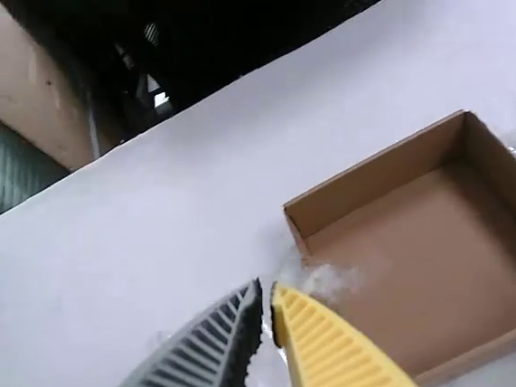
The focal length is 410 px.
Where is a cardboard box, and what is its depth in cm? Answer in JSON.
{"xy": [380, 183], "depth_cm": 32.4}
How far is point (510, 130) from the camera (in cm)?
34.0
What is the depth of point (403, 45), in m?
0.416
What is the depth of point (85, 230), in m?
0.417
